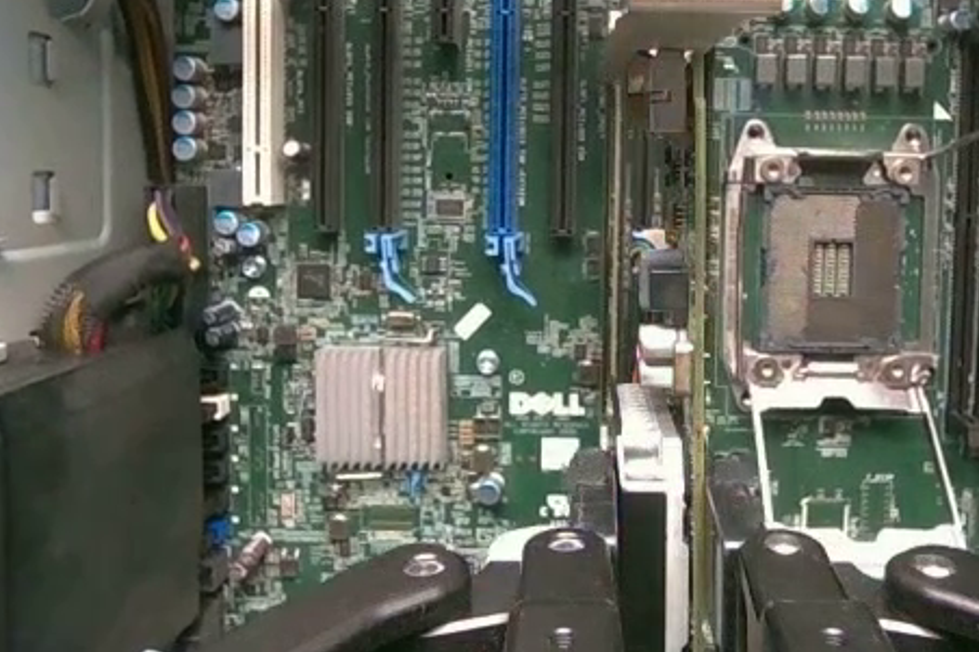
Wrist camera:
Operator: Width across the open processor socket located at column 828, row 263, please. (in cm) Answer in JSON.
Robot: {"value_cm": 7.6}
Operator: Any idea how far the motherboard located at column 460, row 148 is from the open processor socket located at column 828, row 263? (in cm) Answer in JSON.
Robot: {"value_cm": 13.6}
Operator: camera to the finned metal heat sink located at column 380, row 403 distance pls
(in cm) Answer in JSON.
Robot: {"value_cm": 29.4}
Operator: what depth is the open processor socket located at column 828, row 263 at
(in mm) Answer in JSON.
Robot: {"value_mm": 302}
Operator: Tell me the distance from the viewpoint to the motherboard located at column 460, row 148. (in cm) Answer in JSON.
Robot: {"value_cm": 29.8}
